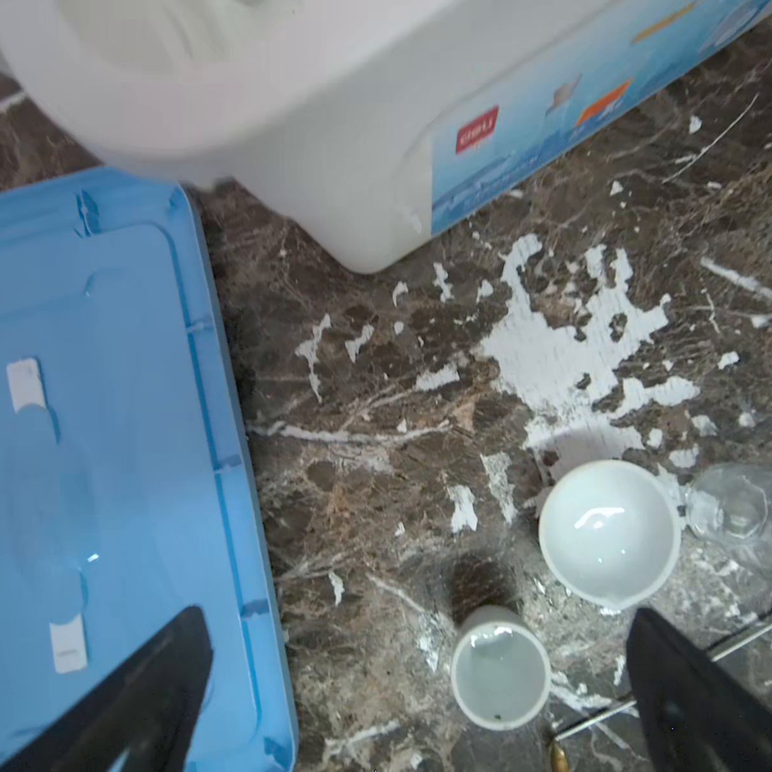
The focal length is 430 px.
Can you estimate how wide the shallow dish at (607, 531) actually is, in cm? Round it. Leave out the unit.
7

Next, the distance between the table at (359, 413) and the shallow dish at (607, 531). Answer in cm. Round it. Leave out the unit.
14

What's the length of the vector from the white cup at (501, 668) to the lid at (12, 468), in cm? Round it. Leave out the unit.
29

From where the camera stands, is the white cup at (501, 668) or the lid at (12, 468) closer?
white cup

